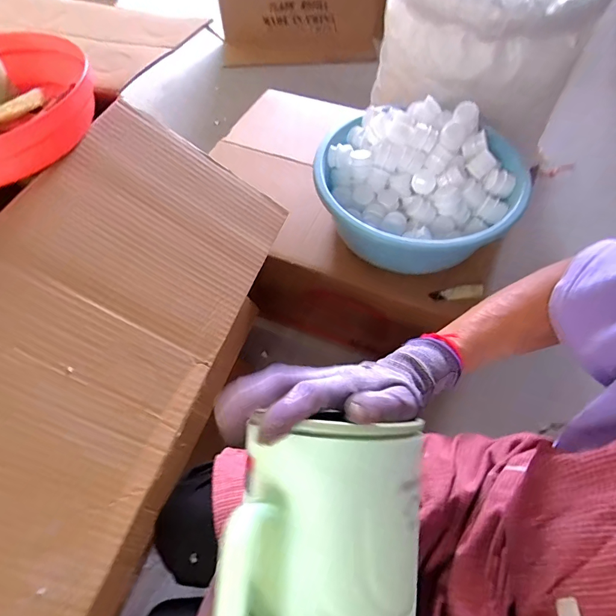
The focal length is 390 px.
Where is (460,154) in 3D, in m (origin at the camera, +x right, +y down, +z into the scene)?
(0.301, -0.302, 0.760)

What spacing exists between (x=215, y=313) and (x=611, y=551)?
0.361 meters

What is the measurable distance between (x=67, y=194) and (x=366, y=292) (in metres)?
0.506

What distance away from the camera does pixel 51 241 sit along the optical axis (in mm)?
353

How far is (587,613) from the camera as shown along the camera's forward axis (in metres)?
0.241

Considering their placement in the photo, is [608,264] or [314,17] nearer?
[608,264]

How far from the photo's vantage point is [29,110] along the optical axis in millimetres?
404

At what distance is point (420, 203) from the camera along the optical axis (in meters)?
0.699

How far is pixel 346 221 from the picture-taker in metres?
0.635

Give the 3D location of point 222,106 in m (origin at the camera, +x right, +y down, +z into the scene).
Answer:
(-0.337, -0.800, 1.539)

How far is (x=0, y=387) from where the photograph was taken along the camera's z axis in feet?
1.004

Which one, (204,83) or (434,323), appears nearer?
(434,323)

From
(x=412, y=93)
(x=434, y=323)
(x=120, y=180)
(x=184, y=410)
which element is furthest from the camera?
(x=412, y=93)

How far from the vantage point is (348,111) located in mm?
1031

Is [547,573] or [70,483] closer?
[547,573]

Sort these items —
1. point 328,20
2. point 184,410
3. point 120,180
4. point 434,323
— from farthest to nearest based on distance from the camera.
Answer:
1. point 328,20
2. point 434,323
3. point 120,180
4. point 184,410

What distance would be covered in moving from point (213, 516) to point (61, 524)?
0.388 feet

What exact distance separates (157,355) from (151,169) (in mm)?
206

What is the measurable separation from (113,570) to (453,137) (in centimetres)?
87.3

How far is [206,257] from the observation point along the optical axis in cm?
42.7

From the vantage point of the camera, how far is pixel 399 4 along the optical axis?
1077 millimetres

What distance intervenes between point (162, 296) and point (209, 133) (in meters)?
1.378

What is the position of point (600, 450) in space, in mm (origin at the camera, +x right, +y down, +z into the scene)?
(202, 99, 263)
